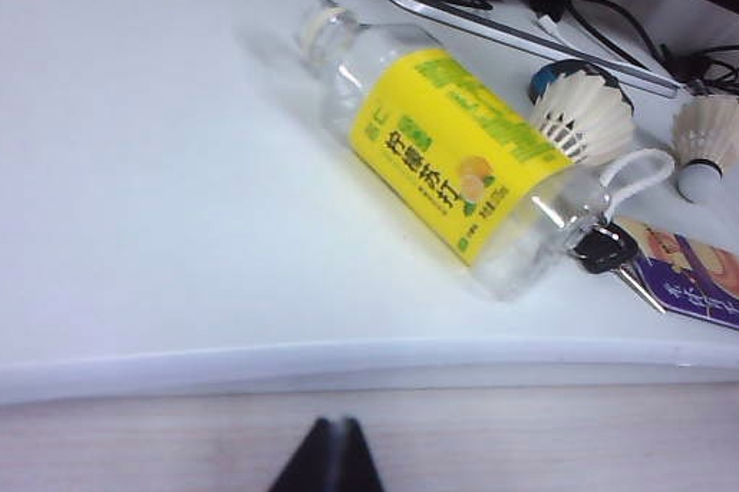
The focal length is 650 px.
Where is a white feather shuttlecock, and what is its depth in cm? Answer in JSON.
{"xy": [581, 114], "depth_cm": 35.5}
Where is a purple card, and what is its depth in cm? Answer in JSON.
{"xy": [696, 278], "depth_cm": 36.9}
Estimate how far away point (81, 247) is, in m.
0.204
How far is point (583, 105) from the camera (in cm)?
35.7
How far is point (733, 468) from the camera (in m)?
0.356
